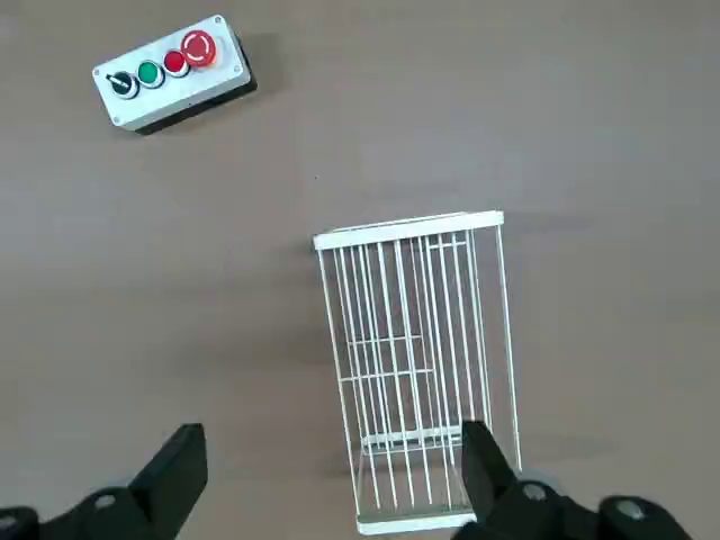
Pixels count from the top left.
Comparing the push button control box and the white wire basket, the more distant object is the white wire basket.
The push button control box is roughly 9 cm across.
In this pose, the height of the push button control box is 8 cm.
